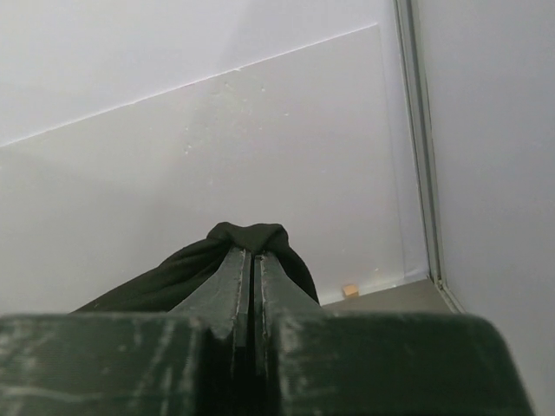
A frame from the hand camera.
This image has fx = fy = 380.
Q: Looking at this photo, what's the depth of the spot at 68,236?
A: From the viewpoint of this photo, the spot at 68,236 is 82.1 cm away.
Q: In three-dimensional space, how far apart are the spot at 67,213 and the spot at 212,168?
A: The direct distance between the spot at 67,213 and the spot at 212,168 works out to 34.0 cm.
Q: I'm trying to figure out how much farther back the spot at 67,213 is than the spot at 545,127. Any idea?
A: From the camera, the spot at 67,213 is more distant than the spot at 545,127 by 37.3 cm.
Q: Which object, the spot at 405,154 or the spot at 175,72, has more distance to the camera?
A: Of the spot at 405,154 and the spot at 175,72, the one farther from the camera is the spot at 405,154.
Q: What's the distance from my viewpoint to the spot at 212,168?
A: Measured from the camera, the spot at 212,168 is 77.3 cm away.
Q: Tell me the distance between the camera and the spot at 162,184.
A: The image puts the spot at 162,184 at a depth of 78.1 cm.
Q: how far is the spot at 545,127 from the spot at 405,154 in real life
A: Straight-line distance, the spot at 405,154 to the spot at 545,127: 36.8 cm.
